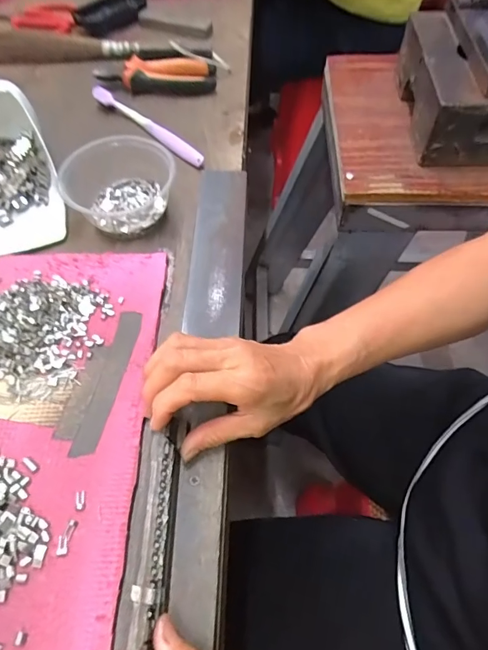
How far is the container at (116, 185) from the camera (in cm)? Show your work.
Opposite edges: (57, 178), (174, 178)
True size across the line of sight ≈ 11.6 cm
Size in the image = 174 - 57 = 117 px
Focal length ≈ 440 px
Distance = focal length × true size / size in the image = 440 × 11.6 / 117 = 43.6 cm
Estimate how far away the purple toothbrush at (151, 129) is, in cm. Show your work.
Opposite edges: (92, 88), (203, 164)
True size across the line of sight ≈ 15.8 cm
Size in the image = √((203 - 92)² + (164 - 88)²) = 135 px
Distance = focal length × true size / size in the image = 440 × 15.8 / 135 = 51.5 cm
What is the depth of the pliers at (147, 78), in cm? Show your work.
Opposite edges: (93, 72), (215, 76)
True size across the line of sight ≈ 15.5 cm
Size in the image = √((215 - 93)² + (76 - 72)²) = 122 px
Distance = focal length × true size / size in the image = 440 × 15.5 / 122 = 55.9 cm
